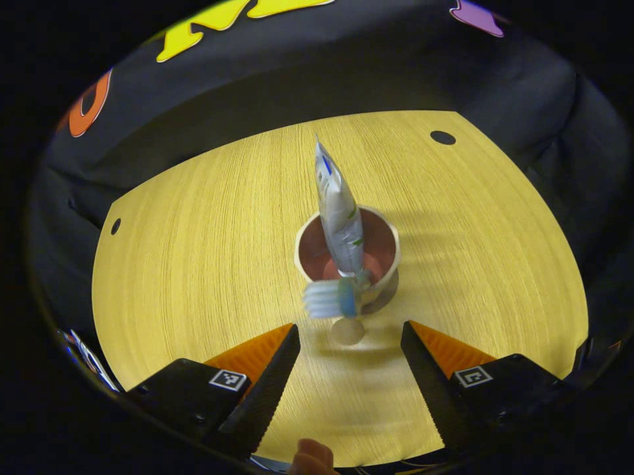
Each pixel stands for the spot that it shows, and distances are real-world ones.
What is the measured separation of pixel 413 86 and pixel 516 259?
426 millimetres

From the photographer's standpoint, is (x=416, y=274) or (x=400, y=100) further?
(x=400, y=100)

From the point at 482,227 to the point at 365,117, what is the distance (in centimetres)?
33.6

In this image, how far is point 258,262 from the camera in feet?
0.893

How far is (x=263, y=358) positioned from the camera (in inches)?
3.76

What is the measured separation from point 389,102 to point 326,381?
55.9cm

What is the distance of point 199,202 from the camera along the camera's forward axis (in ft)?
1.158

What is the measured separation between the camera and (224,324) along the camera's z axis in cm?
24.5

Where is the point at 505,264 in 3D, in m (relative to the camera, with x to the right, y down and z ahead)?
(0.249, 0.041, 0.197)

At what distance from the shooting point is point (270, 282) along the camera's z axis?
10.12 inches

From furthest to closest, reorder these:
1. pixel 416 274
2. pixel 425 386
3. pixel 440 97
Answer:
pixel 440 97 → pixel 416 274 → pixel 425 386

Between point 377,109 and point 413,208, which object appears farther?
point 377,109

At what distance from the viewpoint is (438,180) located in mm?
273

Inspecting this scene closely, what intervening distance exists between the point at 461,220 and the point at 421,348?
226 mm

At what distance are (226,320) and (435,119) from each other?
22.21 inches

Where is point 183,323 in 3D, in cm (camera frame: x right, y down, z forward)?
(-22.0, 15.0, 26.2)

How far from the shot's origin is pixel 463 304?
0.193 m

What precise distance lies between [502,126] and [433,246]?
38.2 cm

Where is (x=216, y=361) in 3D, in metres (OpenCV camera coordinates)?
(-0.057, 0.073, 0.085)

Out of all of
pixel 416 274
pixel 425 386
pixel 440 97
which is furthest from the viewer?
pixel 440 97

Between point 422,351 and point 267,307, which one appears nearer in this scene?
point 422,351

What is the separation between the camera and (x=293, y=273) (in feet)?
0.838

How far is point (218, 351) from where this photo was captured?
0.230 meters
